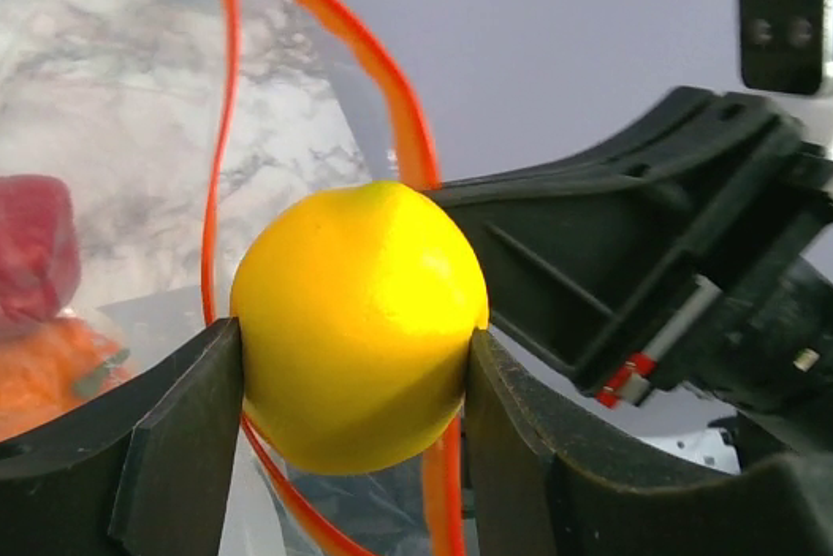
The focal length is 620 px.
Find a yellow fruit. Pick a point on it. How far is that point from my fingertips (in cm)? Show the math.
Where the fingertips would meet: at (349, 345), depth ~ 14.9 cm
Yellow fruit: at (360, 300), depth ~ 12.7 cm
Ahead = object depth - fingertip depth = 12.7 - 14.9 = -2.2 cm
Right of the fingertips ~ 0.3 cm
Down from the fingertips ~ -1.2 cm
Distance = sqrt(ahead**2 + right**2 + down**2) = sqrt((-2.2)**2 + 0.3**2 + (-1.2)**2) = 2.5 cm
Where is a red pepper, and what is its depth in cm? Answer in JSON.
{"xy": [0, 247], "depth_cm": 28.5}
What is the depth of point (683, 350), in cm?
18.2
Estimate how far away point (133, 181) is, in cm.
45.1
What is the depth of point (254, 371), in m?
0.14
